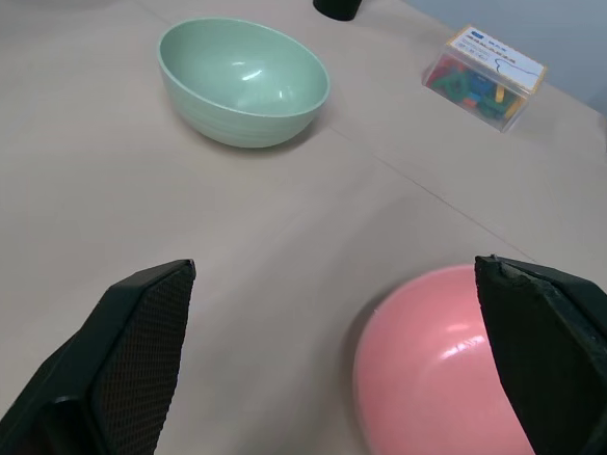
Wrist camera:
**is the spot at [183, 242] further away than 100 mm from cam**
Yes.

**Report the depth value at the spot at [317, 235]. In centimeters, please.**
30.3

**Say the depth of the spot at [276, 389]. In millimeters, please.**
222

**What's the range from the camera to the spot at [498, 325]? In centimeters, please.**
8.8

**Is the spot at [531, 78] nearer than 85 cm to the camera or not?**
Yes.

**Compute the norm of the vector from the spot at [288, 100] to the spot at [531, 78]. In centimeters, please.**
31.8

